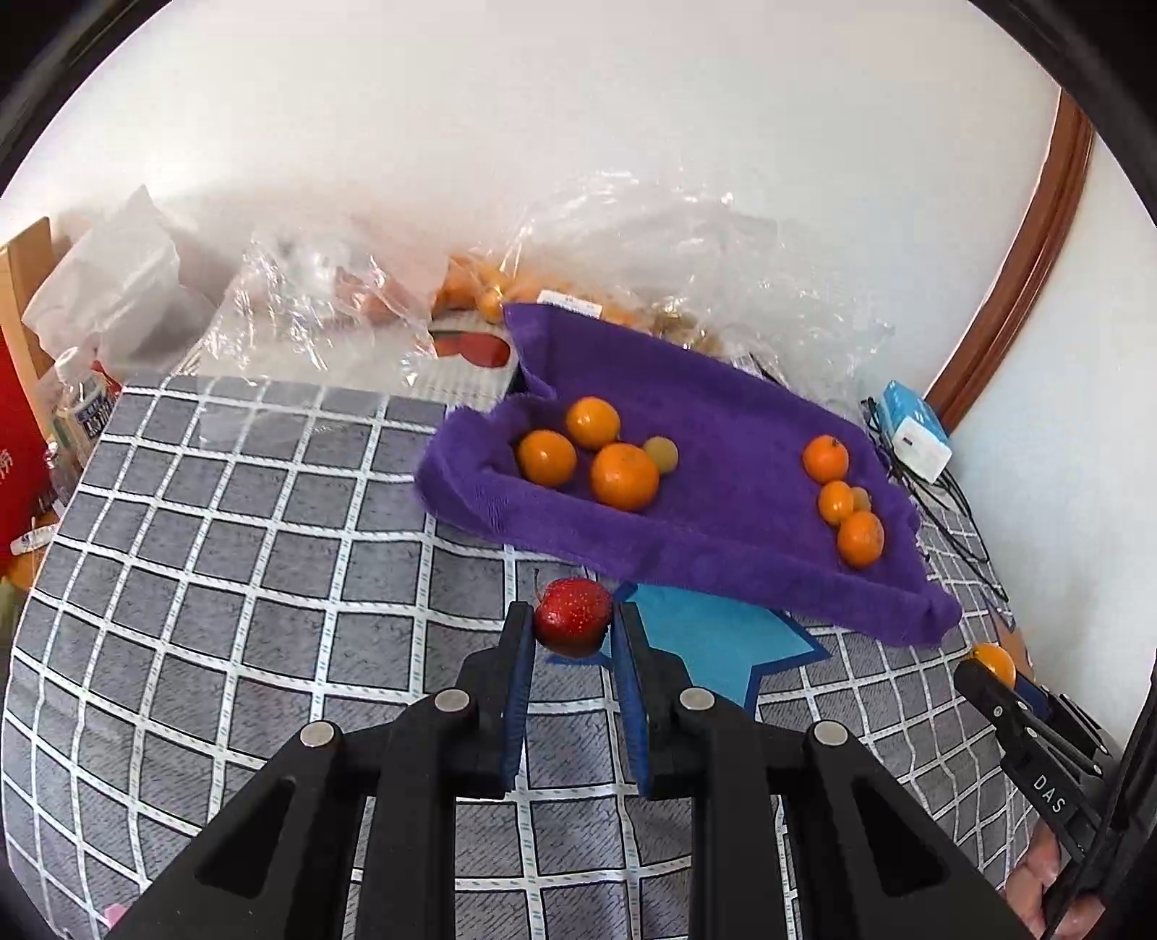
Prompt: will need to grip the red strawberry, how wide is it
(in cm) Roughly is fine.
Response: 2

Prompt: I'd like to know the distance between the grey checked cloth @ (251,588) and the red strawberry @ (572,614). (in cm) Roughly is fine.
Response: 16

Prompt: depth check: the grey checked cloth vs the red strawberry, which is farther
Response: grey checked cloth

